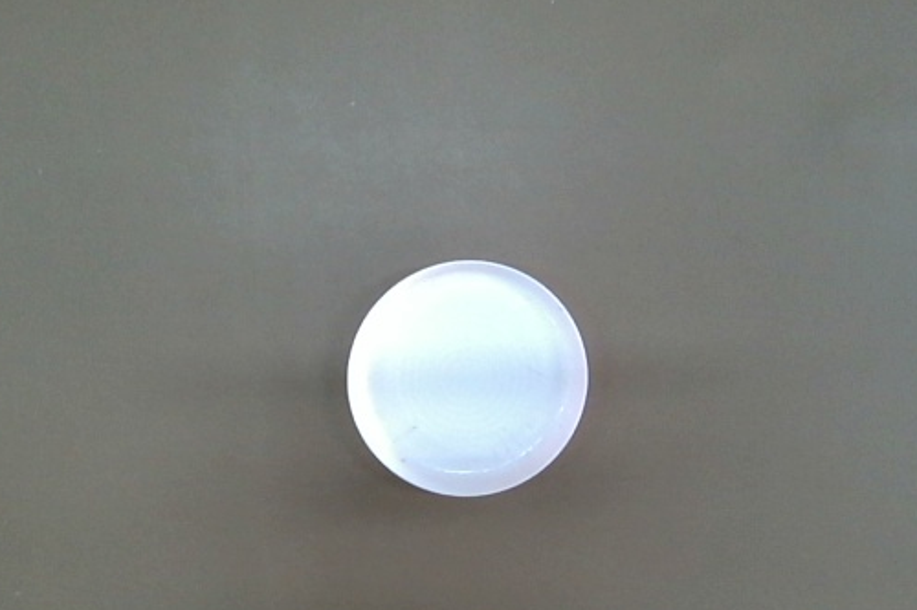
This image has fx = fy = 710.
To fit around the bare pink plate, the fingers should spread 18.7 cm.
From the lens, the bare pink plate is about 56.2 cm away.
